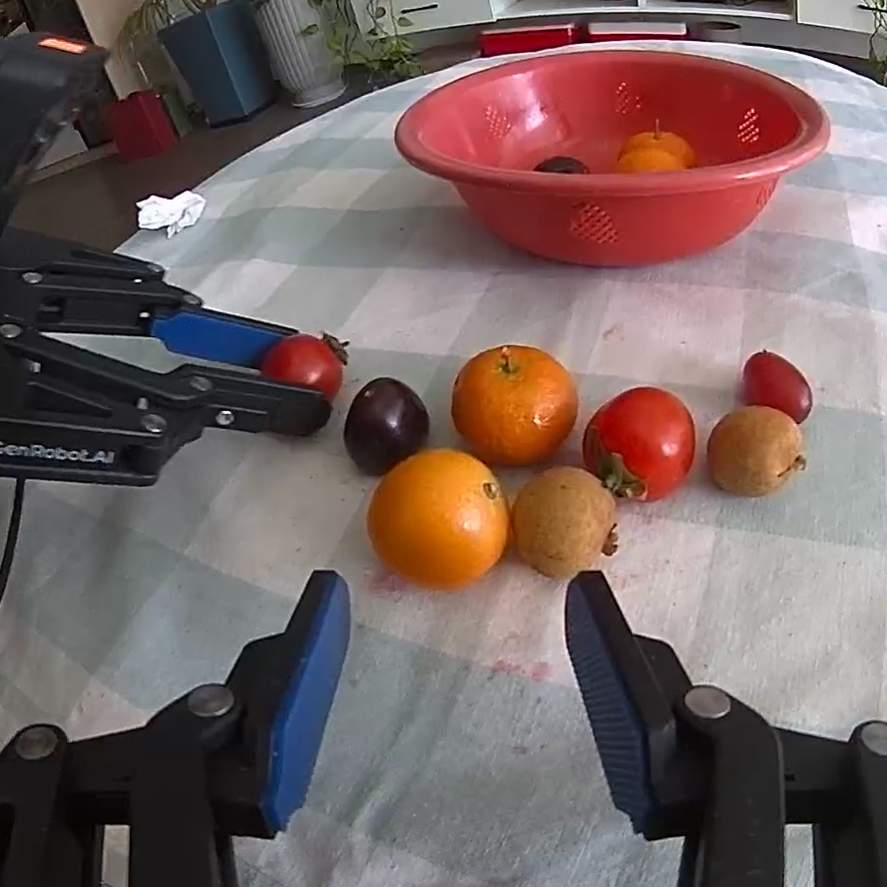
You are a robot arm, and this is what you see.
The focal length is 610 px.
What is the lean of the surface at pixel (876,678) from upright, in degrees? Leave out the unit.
90
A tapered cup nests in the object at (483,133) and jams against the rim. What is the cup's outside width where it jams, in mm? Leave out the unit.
186
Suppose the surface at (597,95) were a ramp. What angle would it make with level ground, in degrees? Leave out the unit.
65
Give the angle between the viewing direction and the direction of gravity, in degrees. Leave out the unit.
42
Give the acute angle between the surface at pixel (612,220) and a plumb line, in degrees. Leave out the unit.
21
